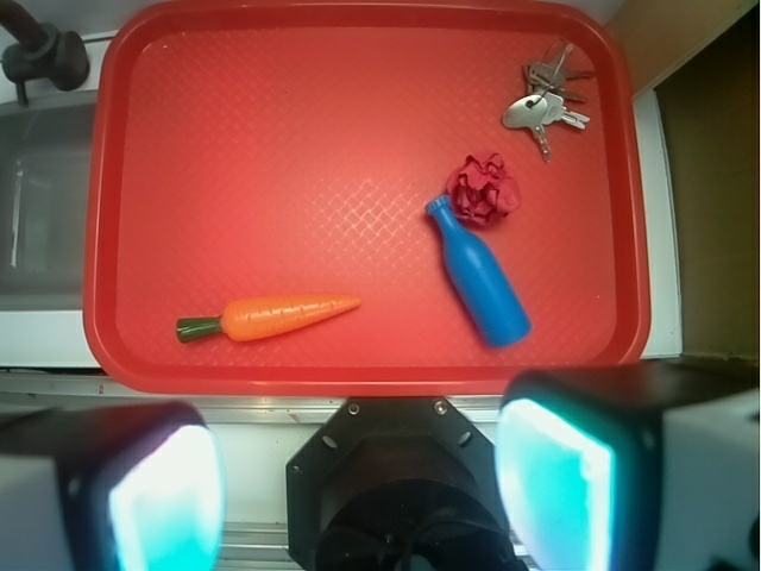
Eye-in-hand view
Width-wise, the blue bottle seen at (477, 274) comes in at 3.3cm.
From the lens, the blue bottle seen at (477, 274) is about 26.5cm away.
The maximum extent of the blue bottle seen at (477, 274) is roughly 11.3cm.
